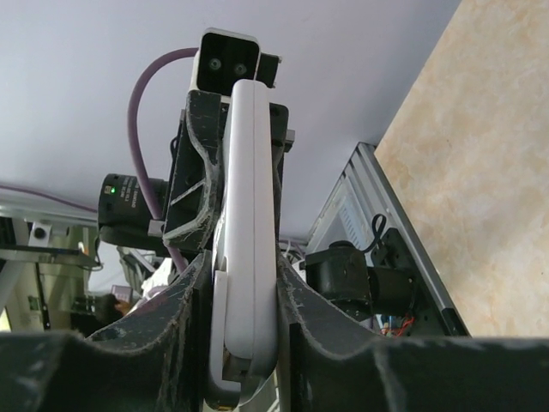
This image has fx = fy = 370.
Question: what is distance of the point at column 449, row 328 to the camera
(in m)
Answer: About 0.438 m.

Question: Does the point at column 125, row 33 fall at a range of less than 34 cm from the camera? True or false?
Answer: False.

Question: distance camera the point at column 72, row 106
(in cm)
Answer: About 59.7 cm.

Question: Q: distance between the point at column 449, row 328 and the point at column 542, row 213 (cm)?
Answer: About 16.3 cm.

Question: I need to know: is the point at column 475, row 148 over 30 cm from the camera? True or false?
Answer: True.

